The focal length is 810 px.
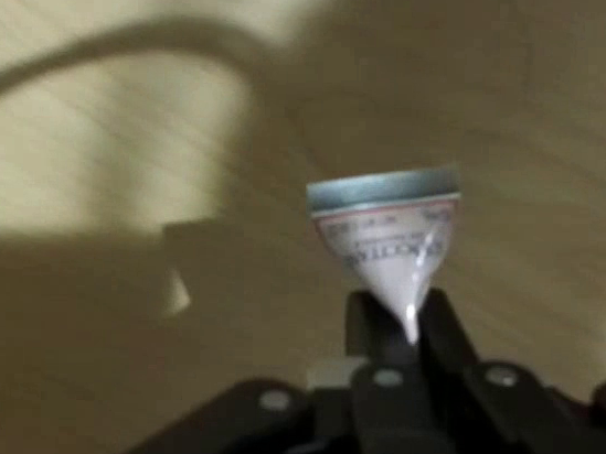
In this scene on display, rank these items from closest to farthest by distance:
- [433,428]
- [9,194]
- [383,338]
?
[433,428] < [383,338] < [9,194]

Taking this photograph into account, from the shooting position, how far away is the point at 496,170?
266mm

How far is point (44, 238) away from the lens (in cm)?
25.8

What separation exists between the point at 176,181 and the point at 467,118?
0.309 feet

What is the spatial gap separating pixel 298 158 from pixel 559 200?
0.09 metres

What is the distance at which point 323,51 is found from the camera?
0.825 ft

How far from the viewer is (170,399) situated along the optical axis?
279 mm

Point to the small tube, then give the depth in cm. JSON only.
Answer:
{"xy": [389, 244], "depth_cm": 15.3}

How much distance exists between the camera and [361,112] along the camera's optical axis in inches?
10.13

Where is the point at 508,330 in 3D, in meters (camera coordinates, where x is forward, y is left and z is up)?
(0.281, -0.070, -0.036)

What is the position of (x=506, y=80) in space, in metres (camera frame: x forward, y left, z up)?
(0.259, -0.063, 0.045)

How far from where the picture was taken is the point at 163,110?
25.2 centimetres

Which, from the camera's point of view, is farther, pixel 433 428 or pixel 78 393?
pixel 78 393

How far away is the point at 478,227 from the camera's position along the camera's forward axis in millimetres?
271

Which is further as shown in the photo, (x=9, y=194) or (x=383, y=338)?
(x=9, y=194)

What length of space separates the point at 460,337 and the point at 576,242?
14.3 centimetres

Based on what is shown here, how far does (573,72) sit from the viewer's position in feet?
0.86

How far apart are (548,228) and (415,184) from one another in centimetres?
13.3
